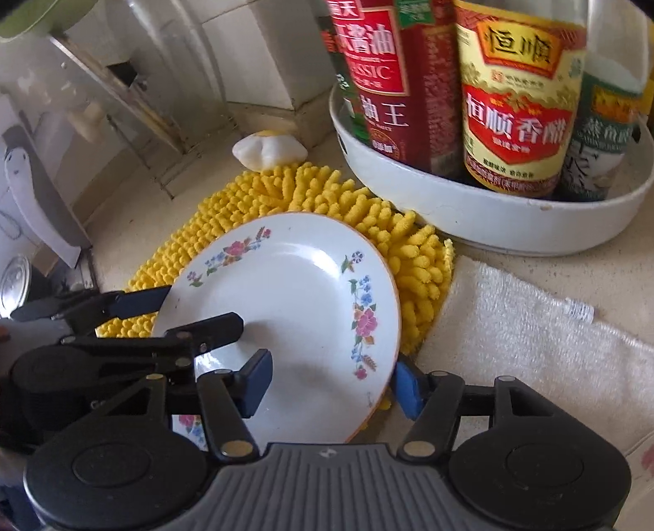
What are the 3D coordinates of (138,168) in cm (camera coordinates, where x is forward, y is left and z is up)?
(43.9, 31.7, 16.9)

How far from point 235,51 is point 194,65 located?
47 mm

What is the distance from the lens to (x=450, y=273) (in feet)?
0.550

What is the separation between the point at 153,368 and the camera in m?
0.109

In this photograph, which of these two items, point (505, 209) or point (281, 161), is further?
point (281, 161)

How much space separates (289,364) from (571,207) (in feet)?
0.550

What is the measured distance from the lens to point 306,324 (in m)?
0.157

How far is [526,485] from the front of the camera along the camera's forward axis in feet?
0.121

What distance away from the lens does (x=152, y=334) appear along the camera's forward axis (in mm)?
195

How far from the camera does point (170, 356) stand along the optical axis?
0.124 m

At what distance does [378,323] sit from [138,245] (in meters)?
0.296

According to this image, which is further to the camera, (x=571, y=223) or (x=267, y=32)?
(x=267, y=32)

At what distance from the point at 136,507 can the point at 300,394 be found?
109 millimetres

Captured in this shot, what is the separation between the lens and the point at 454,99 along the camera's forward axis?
135mm

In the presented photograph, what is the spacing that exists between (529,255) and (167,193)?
365mm

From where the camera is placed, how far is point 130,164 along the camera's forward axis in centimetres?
43.8

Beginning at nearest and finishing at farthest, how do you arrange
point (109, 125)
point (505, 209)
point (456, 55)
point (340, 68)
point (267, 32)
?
point (456, 55)
point (505, 209)
point (340, 68)
point (267, 32)
point (109, 125)

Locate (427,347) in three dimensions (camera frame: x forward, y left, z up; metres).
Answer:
(0.156, -0.054, -0.043)

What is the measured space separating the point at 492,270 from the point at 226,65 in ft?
1.074

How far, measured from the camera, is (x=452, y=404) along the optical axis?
7.2cm

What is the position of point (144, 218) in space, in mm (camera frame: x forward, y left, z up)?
(334, 223, 61)

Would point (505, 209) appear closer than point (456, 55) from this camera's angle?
No

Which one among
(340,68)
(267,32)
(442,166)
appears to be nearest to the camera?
(442,166)
